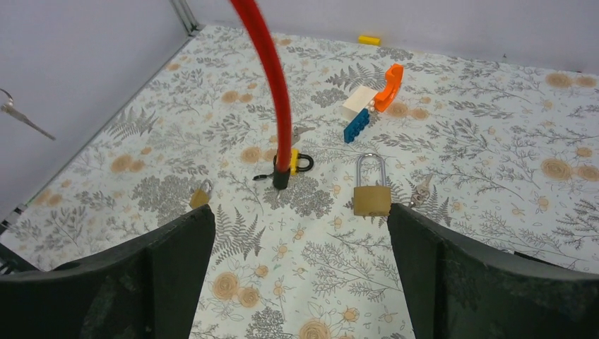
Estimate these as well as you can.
Operator: Figure out whether the small brass padlock @ (371,195) lies left or right of the hand.
Robot: right
Operator: Measured only along the gripper's pointing direction, how far away from the fingertips is the small brass padlock @ (371,195) (cm)?
Robot: 19.4 cm
